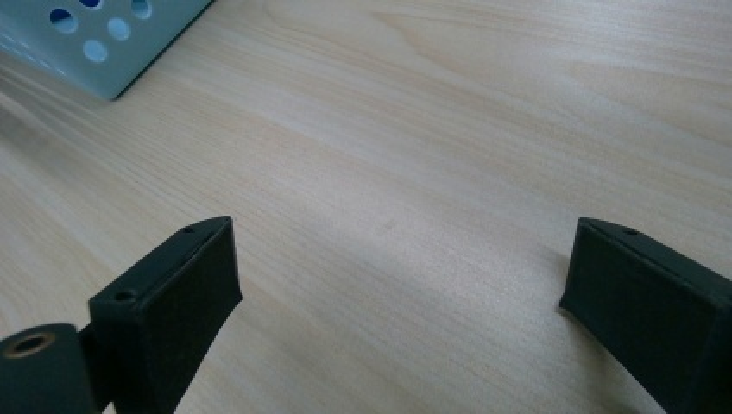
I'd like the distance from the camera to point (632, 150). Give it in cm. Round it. 11 centimeters
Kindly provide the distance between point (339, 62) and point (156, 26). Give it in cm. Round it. 10 centimeters
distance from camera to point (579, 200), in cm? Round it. 11 centimeters
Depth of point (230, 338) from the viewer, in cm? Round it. 12 centimeters
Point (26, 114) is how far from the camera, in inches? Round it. 8 inches
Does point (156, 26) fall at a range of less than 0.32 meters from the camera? yep
